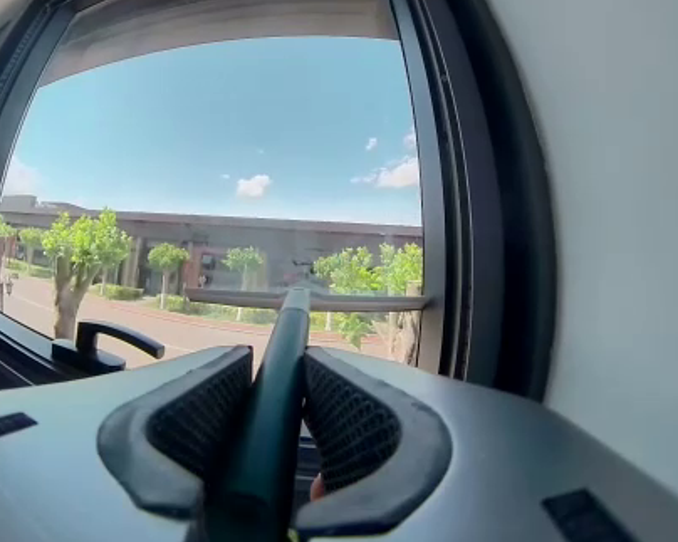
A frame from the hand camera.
- How far from the camera would you say the squeegee handle near (269, 418) is?
- Around 8.9 centimetres.
- The squeegee handle near (269, 418) is how far from pixel (304, 175)?
- Around 29.6 centimetres.
- Camera-to-pixel (455, 388) range?
- Around 8.1 centimetres.
- Nearer to camera: pixel (433, 386), or pixel (370, 126)?
- Pixel (433, 386).
